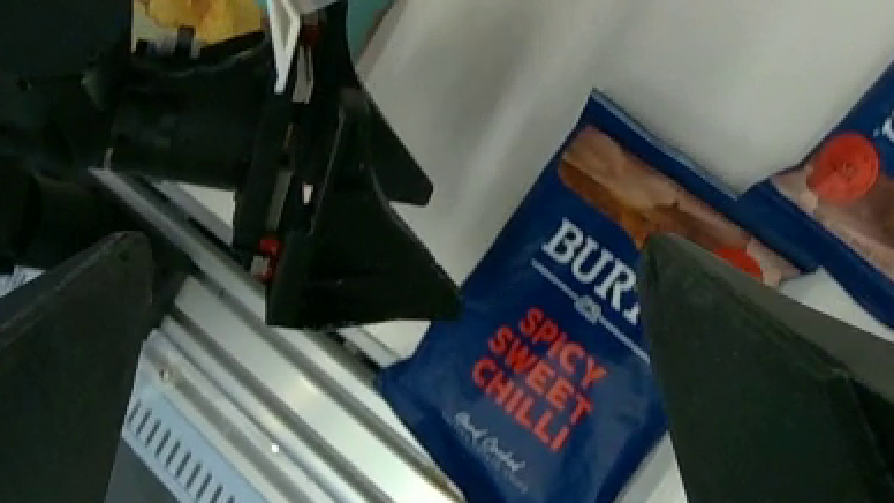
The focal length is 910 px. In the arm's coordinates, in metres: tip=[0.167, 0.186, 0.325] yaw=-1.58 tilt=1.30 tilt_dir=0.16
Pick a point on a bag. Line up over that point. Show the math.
Bag: at (526, 395)
Spot straight below the gripper: (759, 393)
Gap right in the image: about -0.098 m
Gap up in the image: about 0.002 m
Image right, in the arm's axes = (cos(yaw), sin(yaw)) = (cos(-1.58), sin(-1.58)) = (-0.009, -1.000)
Image up, in the arm's axes = (-sin(yaw), cos(yaw)) = (1.000, -0.009)
Move = gap right * image right + gap up * image up = -0.098 * (-0.009, -1.000) + 0.002 * (1.000, -0.009) = (0.003, 0.098) m
Target = tip + move = (0.167, 0.186) + (0.003, 0.098) = (0.170, 0.284) m
Distance to move = sqrt(0.003^2 + 0.098^2) = 0.098 m
Lined up already (within 0.02 m)? 0.098 >= 0.02, so no
